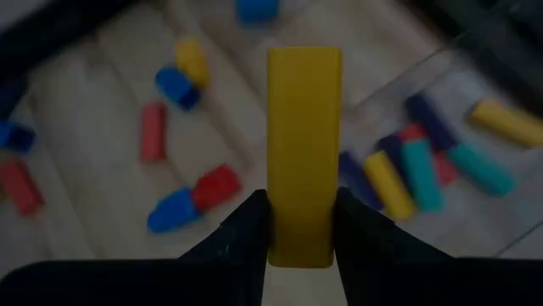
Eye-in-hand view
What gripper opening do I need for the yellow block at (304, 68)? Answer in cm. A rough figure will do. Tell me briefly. About 2 centimeters.
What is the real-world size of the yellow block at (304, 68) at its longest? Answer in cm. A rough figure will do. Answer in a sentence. I make the yellow block at (304, 68) about 7 centimeters.
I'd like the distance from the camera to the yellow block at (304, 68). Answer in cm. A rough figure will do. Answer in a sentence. It's 9 centimeters away.
